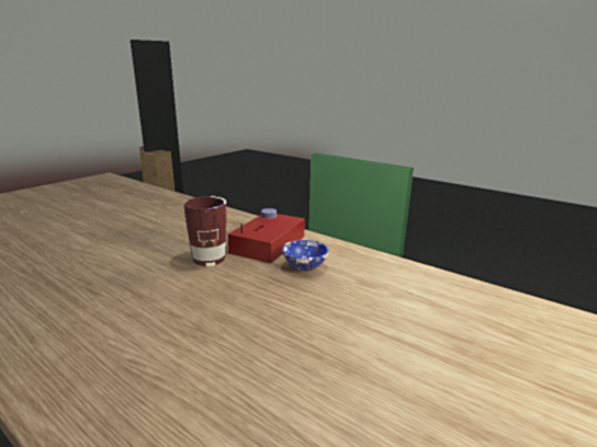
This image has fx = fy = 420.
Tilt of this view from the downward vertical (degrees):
69 degrees
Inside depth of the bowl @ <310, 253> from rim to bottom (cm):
4.0 cm
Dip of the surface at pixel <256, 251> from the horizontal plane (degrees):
90 degrees
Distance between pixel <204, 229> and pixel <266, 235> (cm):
15.9 cm
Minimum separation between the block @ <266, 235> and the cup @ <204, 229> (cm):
1.1 cm
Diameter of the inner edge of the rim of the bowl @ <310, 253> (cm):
9.9 cm
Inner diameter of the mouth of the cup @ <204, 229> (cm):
8.9 cm
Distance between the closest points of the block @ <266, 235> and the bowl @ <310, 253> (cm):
2.7 cm
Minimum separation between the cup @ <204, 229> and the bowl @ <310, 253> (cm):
13.9 cm
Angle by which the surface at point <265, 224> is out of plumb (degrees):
88 degrees
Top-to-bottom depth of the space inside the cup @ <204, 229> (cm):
14.2 cm
